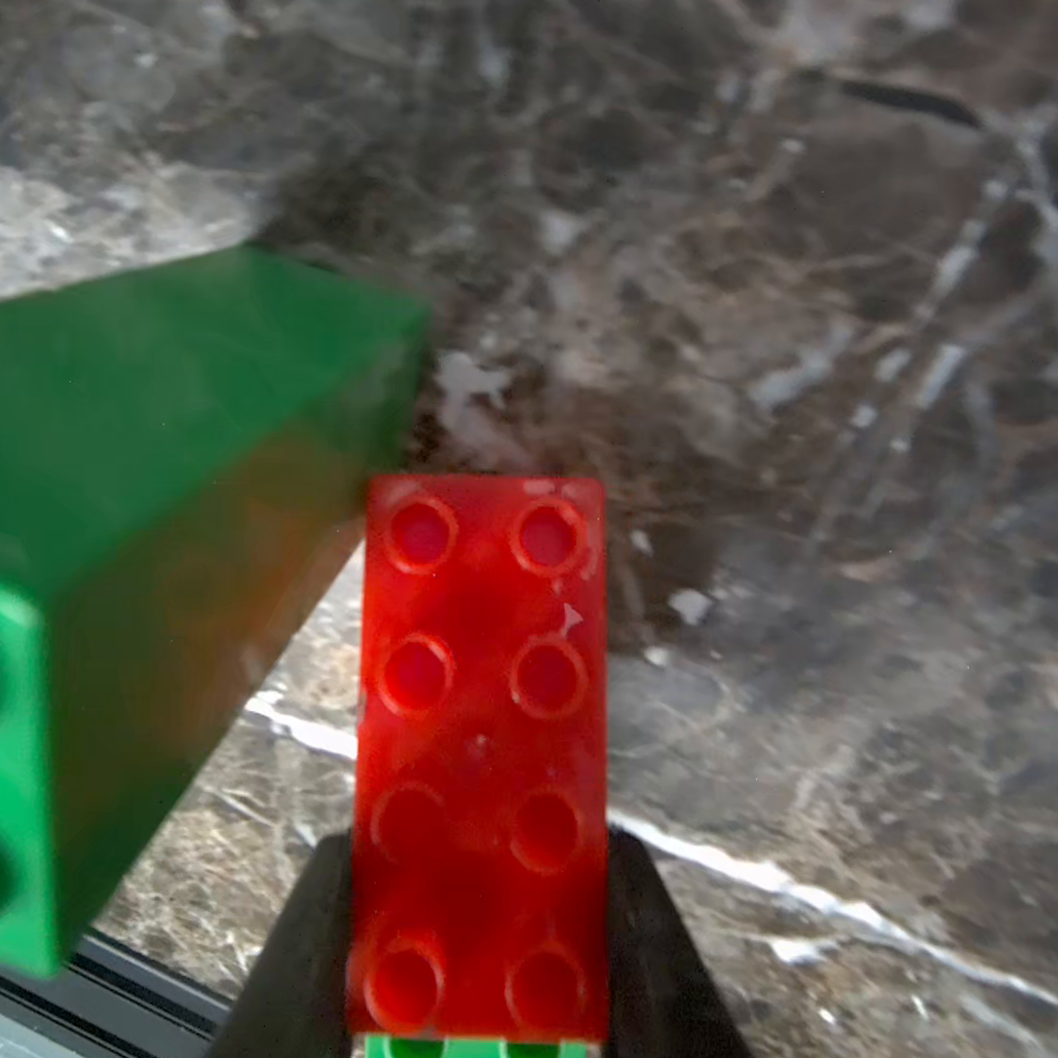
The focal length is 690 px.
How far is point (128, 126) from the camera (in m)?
0.102
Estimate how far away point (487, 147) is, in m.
0.093
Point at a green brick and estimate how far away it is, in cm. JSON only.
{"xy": [92, 461], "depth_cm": 5.3}
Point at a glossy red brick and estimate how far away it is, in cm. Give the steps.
Position in the image: (483, 842)
Edge pixels: (357, 758), (605, 758)
Size in pixels = 605 - 357 = 248 px
Real size ≈ 2.9 cm
Depth = focal length · real size / size in pixels = 690 · 2.9 / 248 = 8.1 cm
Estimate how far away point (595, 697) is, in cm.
8.2
